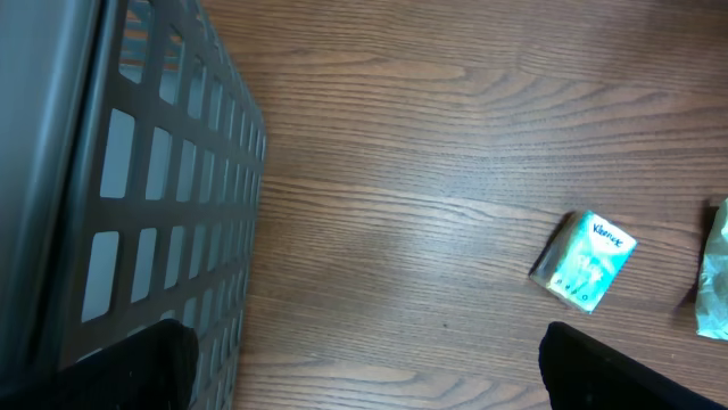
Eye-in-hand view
Question: Whats the length of the Kleenex pack at 589,249
Measure in centimetres. Round it. Spell it out.
Answer: eight centimetres

Question: Let me know the depth of the Kleenex pack at 589,249. Measure in centimetres. Round it. Spell it out.
Answer: thirty-one centimetres

